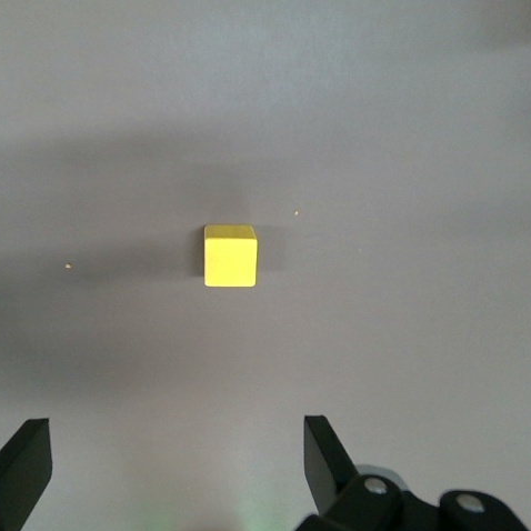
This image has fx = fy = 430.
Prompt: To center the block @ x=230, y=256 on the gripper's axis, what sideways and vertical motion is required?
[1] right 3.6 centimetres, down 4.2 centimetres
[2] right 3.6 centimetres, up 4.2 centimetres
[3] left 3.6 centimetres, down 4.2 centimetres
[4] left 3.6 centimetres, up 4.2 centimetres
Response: 2

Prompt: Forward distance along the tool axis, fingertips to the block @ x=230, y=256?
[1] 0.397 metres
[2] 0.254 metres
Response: 2

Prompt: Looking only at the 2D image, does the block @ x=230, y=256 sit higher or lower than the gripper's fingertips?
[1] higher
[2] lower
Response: 1

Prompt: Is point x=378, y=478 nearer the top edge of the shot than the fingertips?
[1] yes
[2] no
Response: 2

